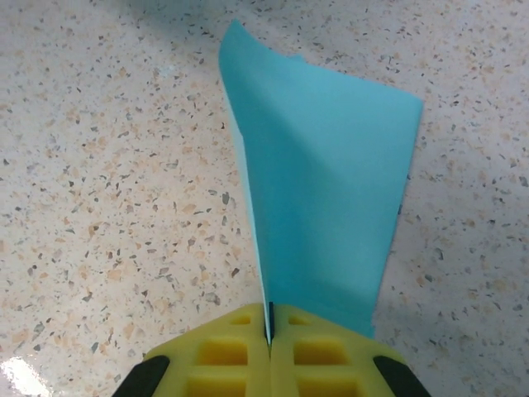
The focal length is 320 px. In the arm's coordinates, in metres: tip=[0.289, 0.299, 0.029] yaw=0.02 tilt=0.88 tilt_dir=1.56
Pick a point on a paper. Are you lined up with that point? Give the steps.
Paper: at (331, 190)
Where the gripper would land, going straight down: (268, 326)
Error right in the picture ≈ 0.025 m
Error up in the picture ≈ 0.050 m
Picture right, in the arm's axes = (cos(yaw), sin(yaw)) = (cos(0.02), sin(0.02)) = (1.000, 0.020)
Picture up, in the arm's axes = (-sin(yaw), cos(yaw)) = (-0.020, 1.000)
Move = error right · picture right + error up · picture up = 0.025 · (1.000, 0.020) + 0.050 · (-0.020, 1.000) = (0.024, 0.051) m
New position = tip + move = (0.289, 0.299) + (0.024, 0.051) = (0.313, 0.350) m
Distance to move = √(0.024² + 0.051²) = 0.056 m
Lined up (within 0.02 m)? 0.056 ≥ 0.02, so no
